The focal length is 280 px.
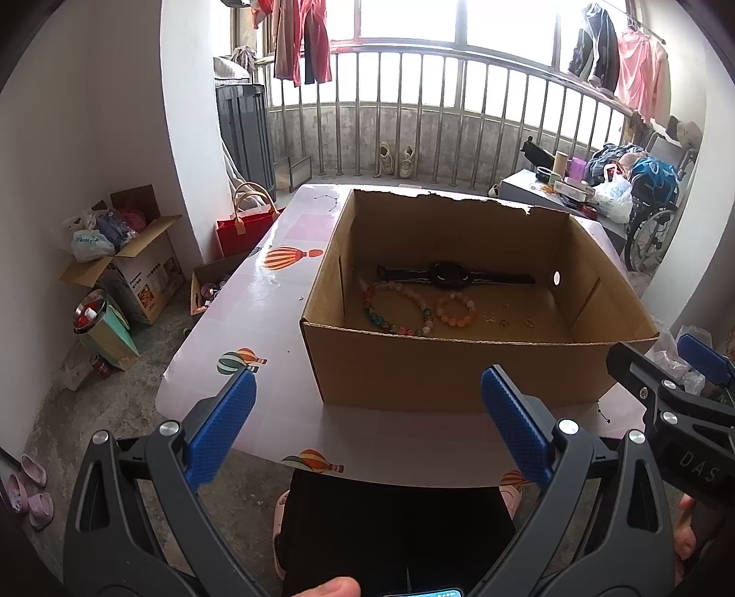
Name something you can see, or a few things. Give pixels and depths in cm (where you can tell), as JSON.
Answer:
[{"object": "table", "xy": [275, 294], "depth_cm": 35.3}, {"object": "open cardboard box", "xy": [413, 367], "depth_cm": 18.3}, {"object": "black watch", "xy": [448, 274], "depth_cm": 35.8}, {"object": "red bag", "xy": [243, 229], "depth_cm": 100.7}, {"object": "large multicoloured bead bracelet", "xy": [398, 309]}, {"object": "smaller orange bead bracelet", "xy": [456, 310]}]

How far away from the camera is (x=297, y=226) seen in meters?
0.488

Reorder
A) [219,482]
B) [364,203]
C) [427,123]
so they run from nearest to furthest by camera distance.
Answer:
1. [364,203]
2. [219,482]
3. [427,123]

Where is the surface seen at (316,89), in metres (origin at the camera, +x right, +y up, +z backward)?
(-0.396, 1.509, -1.671)

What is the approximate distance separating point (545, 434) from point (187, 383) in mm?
314

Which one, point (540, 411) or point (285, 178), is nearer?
point (540, 411)

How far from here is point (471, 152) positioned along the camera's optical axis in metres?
1.802

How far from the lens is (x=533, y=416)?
0.069 metres

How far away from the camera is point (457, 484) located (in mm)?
184

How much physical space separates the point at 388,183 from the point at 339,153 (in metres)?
0.487

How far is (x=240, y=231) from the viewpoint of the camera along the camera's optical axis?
101.1 centimetres

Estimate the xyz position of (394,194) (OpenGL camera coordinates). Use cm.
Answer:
(2.9, 11.9, -32.4)

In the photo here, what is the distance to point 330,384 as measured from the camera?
215mm

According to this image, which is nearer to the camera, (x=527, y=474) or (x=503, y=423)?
(x=527, y=474)

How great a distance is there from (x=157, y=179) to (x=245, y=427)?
103.2 centimetres

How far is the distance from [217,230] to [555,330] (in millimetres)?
1135

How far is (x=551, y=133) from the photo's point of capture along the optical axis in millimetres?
1512

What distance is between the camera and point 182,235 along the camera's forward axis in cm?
93.5
